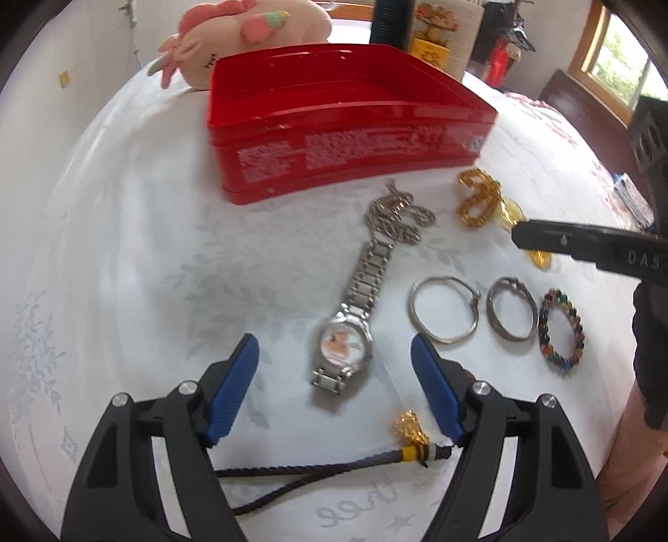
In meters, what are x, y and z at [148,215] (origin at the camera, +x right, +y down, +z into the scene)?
(-0.159, -0.051, 0.172)

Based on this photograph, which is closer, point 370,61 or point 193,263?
point 193,263

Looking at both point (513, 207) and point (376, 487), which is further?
point (513, 207)

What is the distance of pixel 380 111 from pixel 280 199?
0.10m

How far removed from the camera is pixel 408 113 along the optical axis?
15.1 centimetres

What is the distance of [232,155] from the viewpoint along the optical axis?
0.14m

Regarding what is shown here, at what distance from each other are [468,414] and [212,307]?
0.14 metres

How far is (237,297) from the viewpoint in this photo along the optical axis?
0.477 ft

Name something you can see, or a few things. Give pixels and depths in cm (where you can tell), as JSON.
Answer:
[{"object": "silver chain", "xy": [398, 217]}, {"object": "silver watch", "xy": [342, 346], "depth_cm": 13.3}, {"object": "gold charm", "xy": [410, 429], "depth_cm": 11.4}, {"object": "red tin box", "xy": [334, 124], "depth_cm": 14.5}, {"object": "amber bead bracelet", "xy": [478, 200]}, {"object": "coloured bead bracelet", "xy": [561, 331]}]

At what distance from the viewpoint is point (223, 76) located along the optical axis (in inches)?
9.13

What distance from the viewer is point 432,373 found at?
0.293ft

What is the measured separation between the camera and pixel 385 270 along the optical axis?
0.16 metres

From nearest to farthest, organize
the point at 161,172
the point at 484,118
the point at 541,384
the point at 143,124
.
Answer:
the point at 541,384 < the point at 484,118 < the point at 161,172 < the point at 143,124

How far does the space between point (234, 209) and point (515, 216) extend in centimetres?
24.5

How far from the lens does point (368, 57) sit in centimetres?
27.5

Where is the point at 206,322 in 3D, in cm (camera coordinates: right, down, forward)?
(-7.6, 2.8, 13.7)

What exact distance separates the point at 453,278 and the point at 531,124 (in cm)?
49.0

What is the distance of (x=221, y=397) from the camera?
0.07 metres
